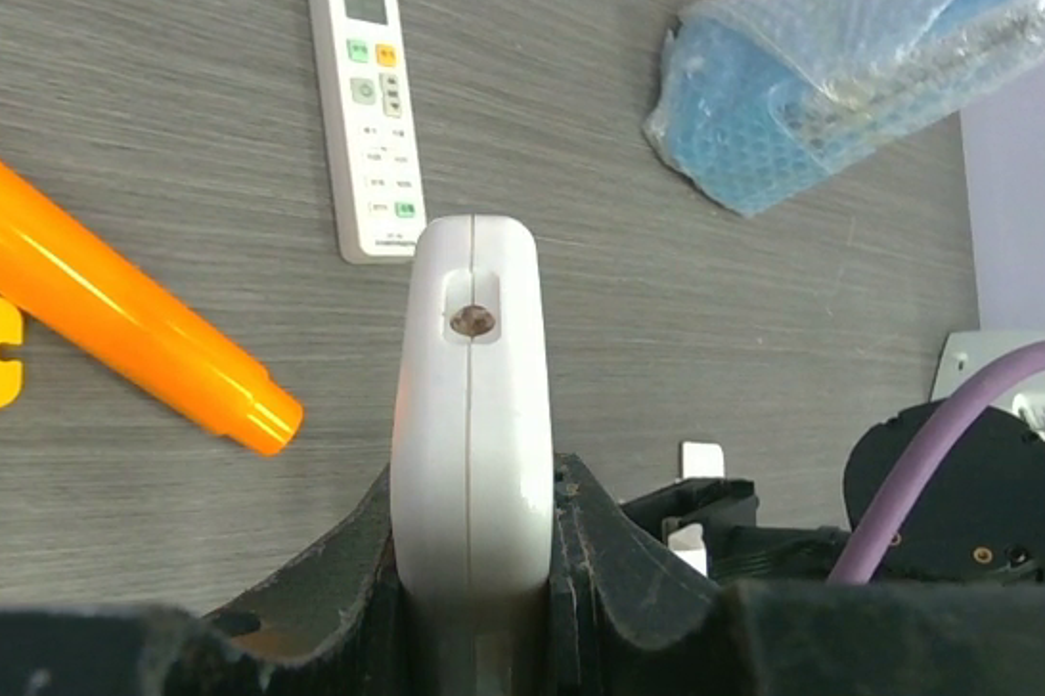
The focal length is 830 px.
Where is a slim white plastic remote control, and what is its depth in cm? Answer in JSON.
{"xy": [356, 43], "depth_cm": 35.6}
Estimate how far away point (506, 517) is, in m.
0.08
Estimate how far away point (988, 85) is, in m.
0.42
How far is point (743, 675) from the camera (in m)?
0.04
